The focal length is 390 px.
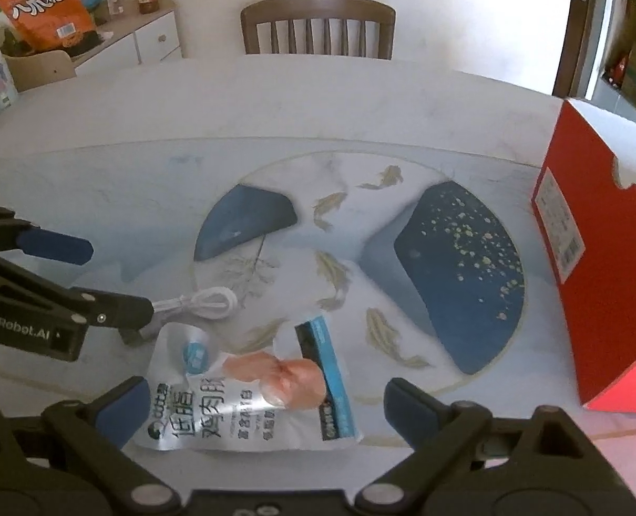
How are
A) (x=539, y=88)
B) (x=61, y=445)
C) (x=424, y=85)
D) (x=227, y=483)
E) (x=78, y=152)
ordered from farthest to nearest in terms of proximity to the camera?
(x=539, y=88), (x=424, y=85), (x=78, y=152), (x=227, y=483), (x=61, y=445)

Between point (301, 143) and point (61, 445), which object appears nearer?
point (61, 445)

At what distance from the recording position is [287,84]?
49.3 cm

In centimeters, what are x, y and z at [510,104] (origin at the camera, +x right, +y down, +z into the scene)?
(28.7, -22.9, 49.6)

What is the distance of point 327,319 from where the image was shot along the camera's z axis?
0.764ft

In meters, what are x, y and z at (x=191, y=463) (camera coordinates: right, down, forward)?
(-0.061, 0.102, 0.168)

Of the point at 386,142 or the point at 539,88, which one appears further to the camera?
the point at 539,88

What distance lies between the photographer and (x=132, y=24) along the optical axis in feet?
2.87

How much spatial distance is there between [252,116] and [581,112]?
0.34 metres

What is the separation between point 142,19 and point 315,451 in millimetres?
1207

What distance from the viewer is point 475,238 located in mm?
289

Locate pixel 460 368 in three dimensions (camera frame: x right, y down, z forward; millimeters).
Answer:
(84, 62, 211)

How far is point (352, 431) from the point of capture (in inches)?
6.70

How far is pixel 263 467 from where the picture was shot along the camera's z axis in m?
0.17

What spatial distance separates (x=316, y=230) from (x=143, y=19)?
3.484 feet

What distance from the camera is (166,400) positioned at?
17.7cm

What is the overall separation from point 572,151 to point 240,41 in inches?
46.23

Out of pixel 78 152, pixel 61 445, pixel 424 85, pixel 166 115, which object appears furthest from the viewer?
pixel 424 85

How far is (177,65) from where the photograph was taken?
0.58 meters

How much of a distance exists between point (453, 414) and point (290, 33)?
3.947 ft

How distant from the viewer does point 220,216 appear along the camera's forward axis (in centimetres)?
29.8

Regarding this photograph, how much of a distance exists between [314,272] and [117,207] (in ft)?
0.61

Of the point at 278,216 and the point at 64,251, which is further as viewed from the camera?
the point at 278,216
